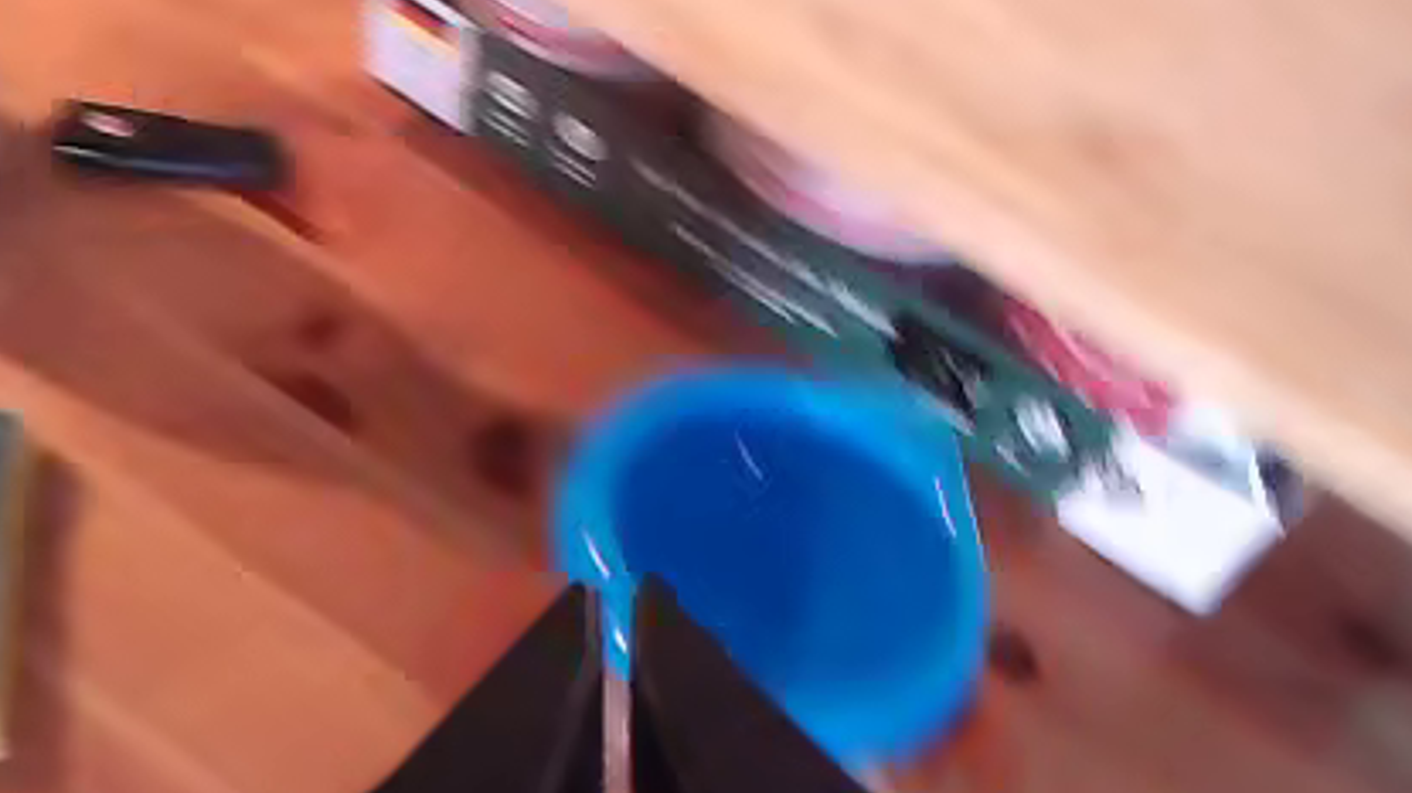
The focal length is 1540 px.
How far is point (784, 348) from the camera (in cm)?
48.7
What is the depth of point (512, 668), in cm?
11.3
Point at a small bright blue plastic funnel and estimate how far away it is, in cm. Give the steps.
Position in the image: (797, 505)
Edges: (554, 524), (987, 594)
Size in the image = √((987 − 554)² + (594 − 524)²) = 439 px
Real size ≈ 8.2 cm
Depth = focal length × real size / size in the image = 1540 × 8.2 / 439 = 28.8 cm
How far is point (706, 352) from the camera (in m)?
0.482
